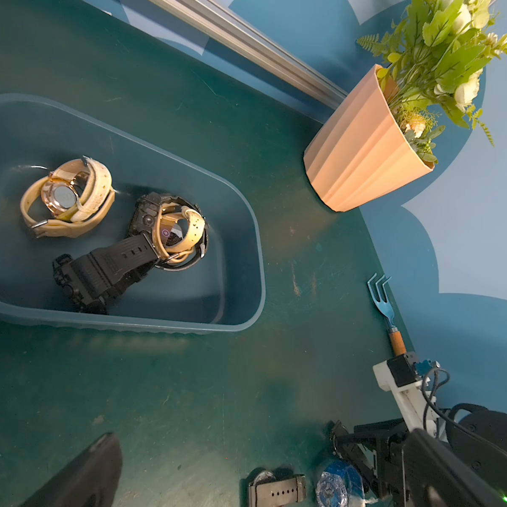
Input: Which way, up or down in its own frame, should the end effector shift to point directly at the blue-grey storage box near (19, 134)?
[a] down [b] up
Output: [b]
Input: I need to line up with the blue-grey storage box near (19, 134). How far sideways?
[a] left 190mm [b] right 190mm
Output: [a]
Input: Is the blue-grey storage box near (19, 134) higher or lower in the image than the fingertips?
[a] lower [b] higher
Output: [b]
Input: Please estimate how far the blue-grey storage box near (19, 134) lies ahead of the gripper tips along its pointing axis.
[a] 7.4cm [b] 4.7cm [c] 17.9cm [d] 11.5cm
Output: [c]
